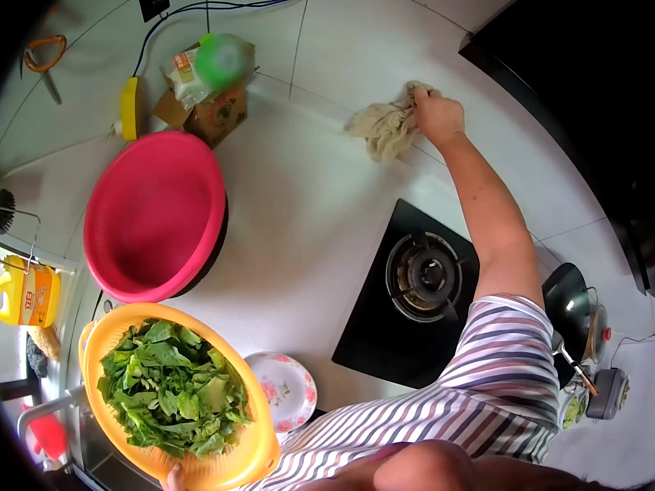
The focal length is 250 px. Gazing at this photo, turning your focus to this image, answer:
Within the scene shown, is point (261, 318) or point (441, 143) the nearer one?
point (441, 143)

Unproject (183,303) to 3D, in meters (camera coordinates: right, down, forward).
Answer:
(-0.307, 0.120, 0.459)

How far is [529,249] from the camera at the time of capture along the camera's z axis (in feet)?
0.758

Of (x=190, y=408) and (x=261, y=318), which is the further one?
(x=261, y=318)

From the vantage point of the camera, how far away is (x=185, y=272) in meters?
0.331

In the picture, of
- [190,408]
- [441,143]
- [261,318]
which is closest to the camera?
[190,408]

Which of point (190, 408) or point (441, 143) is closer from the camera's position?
point (190, 408)

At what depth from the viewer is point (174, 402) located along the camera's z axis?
0.244 m

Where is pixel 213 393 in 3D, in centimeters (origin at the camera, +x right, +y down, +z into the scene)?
(-15.5, 19.2, 26.4)

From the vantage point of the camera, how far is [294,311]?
1.568ft

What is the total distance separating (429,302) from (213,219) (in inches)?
18.56

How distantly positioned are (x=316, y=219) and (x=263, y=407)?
377 millimetres

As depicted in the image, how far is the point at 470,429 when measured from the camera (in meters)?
0.130

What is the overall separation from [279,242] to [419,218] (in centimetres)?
33.3

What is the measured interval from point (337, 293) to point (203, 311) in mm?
283

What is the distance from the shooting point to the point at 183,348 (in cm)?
25.3

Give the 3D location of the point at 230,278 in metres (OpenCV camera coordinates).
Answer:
(-0.197, 0.065, 0.478)

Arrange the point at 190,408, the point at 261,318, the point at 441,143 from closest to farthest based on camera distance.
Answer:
the point at 190,408 < the point at 441,143 < the point at 261,318

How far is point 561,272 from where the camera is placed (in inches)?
20.22

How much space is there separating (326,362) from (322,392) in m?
0.068

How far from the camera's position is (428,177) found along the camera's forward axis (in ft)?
1.958

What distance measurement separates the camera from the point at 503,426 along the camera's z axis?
0.114 m

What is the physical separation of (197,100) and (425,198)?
0.573 meters
